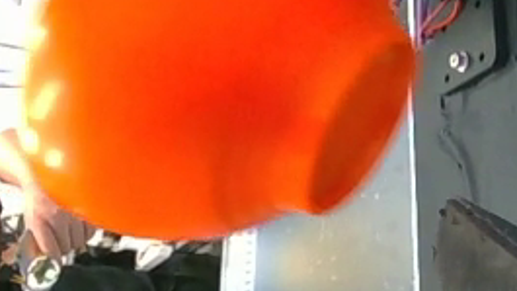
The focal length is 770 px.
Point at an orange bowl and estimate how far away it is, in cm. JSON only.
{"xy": [223, 61], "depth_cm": 15.3}
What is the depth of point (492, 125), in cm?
49.9
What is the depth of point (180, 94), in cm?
15.4
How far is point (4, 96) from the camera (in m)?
3.453
